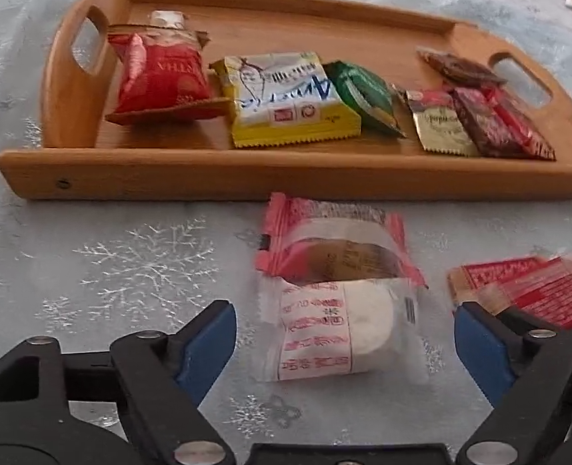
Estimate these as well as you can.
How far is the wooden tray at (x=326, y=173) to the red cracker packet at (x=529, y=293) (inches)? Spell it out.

Four inches.

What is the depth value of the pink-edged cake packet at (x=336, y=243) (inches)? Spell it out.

Eight inches.

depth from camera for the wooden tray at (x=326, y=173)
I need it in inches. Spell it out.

Nine inches.

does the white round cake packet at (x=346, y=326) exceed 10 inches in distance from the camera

No.

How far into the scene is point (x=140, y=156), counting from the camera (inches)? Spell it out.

Eight inches.

